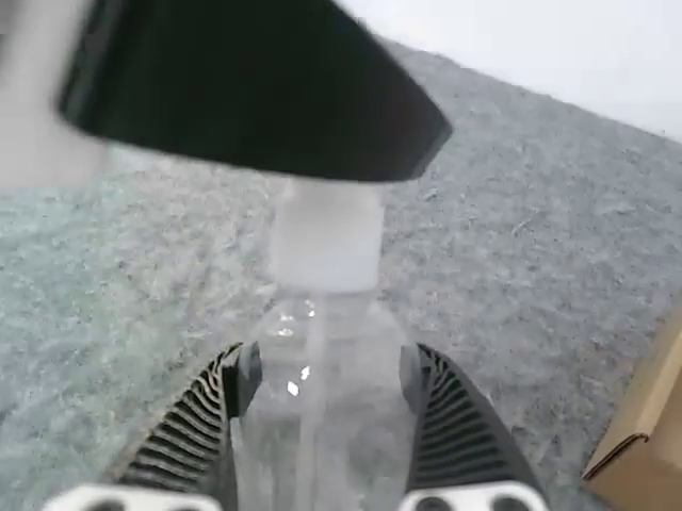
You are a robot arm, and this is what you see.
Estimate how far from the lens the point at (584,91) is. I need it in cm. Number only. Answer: 43.3
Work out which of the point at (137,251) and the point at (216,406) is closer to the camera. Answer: point at (216,406)
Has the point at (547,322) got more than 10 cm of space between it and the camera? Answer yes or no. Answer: yes
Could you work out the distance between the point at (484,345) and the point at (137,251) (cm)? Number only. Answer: 21.5
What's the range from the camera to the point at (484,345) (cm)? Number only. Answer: 26.8
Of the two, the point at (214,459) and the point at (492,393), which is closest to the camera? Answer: point at (214,459)
